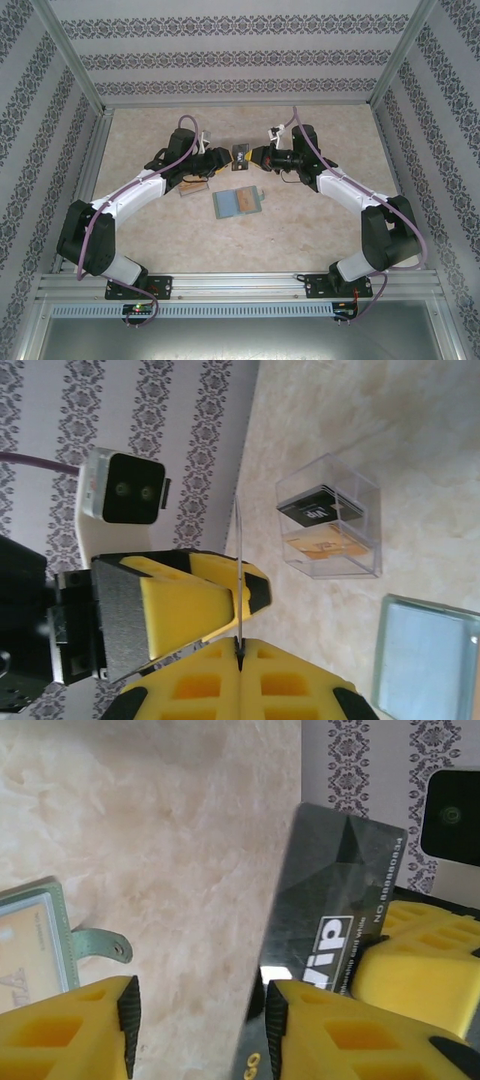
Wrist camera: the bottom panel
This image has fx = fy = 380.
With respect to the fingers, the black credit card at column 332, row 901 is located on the right.
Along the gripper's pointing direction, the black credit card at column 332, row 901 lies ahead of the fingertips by 17mm.
